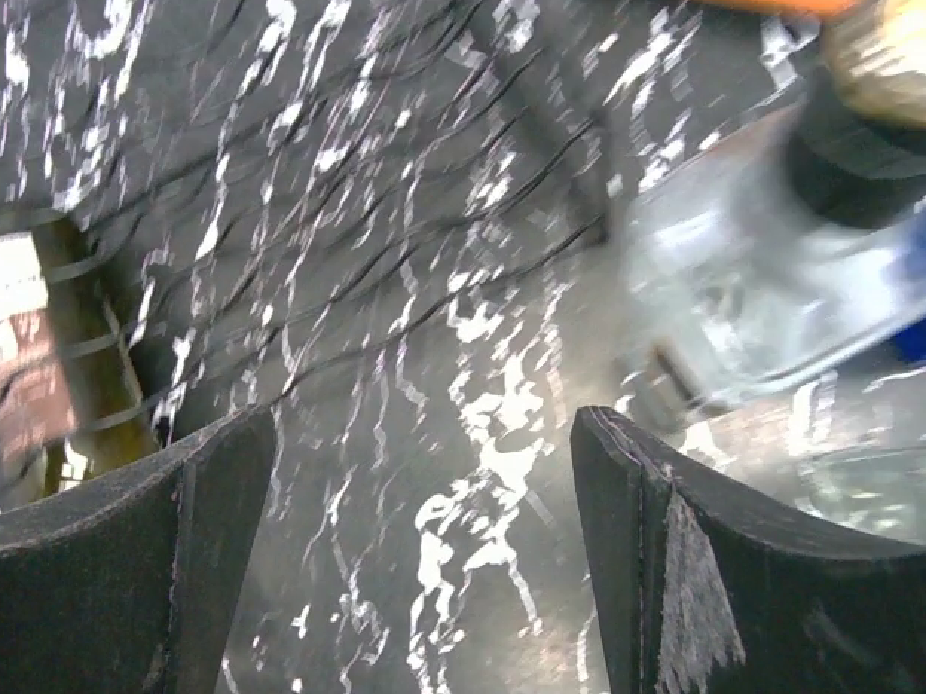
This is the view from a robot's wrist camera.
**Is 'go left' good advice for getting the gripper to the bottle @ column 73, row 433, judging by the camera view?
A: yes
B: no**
A

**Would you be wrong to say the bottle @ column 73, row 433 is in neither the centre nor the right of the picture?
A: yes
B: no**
B

